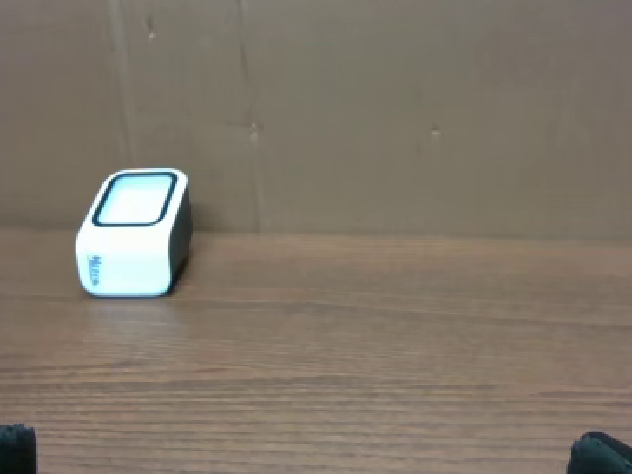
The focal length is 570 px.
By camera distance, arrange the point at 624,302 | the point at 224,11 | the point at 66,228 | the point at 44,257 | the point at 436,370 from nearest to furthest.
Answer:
the point at 436,370 → the point at 624,302 → the point at 224,11 → the point at 44,257 → the point at 66,228

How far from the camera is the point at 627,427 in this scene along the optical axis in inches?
13.64

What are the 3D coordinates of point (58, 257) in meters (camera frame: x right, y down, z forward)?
(-0.284, 0.023, 0.611)

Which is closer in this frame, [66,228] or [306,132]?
[306,132]

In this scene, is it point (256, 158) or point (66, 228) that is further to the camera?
point (66, 228)

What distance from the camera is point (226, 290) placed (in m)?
0.528

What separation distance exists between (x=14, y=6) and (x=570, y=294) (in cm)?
63.3

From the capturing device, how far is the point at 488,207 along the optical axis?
0.595 meters

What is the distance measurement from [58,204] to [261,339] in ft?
1.246

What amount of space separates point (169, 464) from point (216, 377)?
0.278 ft

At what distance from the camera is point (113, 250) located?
502 mm

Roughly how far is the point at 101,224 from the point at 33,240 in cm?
19.5

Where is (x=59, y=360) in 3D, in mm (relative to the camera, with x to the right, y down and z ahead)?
(-202, 97, 435)

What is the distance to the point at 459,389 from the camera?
38.7 centimetres

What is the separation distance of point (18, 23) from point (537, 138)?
561mm

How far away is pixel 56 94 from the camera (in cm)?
63.0

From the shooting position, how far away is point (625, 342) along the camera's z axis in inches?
16.83

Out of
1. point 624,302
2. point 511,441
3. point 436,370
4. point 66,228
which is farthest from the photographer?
point 66,228

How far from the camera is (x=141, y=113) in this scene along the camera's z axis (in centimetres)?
62.1

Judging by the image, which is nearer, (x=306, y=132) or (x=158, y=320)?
(x=158, y=320)

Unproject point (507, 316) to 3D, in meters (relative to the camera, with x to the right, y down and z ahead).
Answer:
(0.158, 0.066, 0.467)

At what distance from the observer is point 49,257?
0.612 metres

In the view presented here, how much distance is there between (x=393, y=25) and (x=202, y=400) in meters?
0.384
